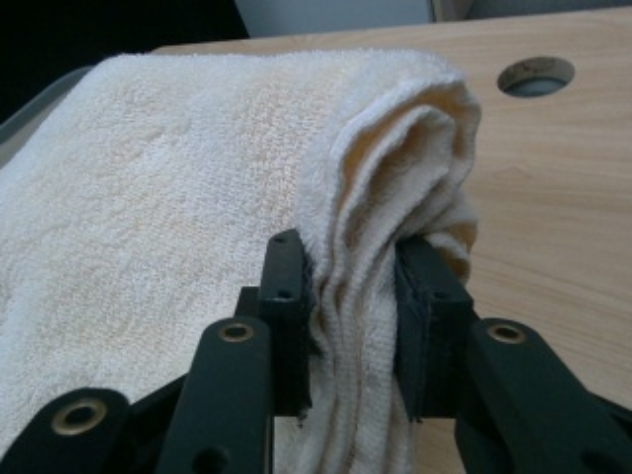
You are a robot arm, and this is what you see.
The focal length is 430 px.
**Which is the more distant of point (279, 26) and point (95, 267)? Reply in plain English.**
Point (279, 26).

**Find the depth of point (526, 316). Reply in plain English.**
Its depth is about 8.0 inches.

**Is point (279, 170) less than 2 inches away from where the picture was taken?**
No

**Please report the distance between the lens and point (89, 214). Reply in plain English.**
Maybe 4.5 inches.

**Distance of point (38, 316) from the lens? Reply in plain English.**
Maybe 4.1 inches.

